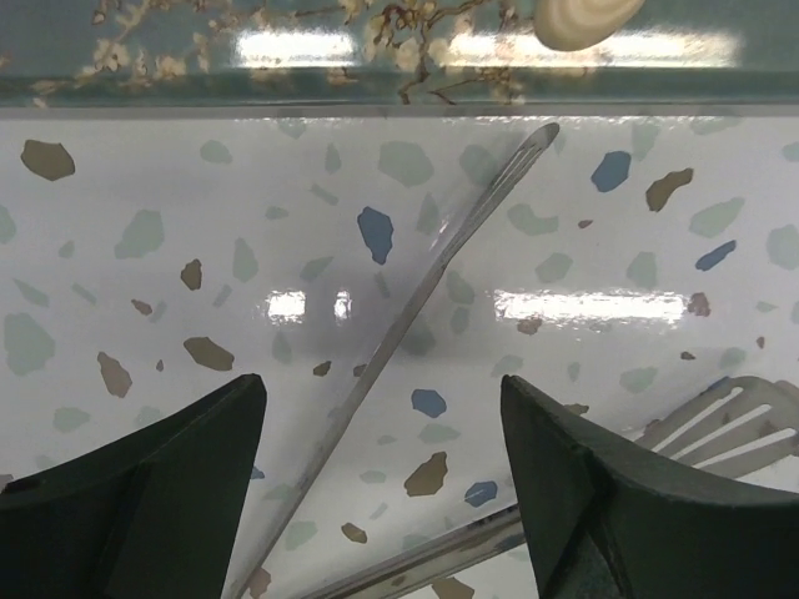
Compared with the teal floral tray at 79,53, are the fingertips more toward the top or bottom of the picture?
bottom
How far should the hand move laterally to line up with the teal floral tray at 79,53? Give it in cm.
left 10.2
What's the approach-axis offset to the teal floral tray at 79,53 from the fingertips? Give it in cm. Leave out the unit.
9.1
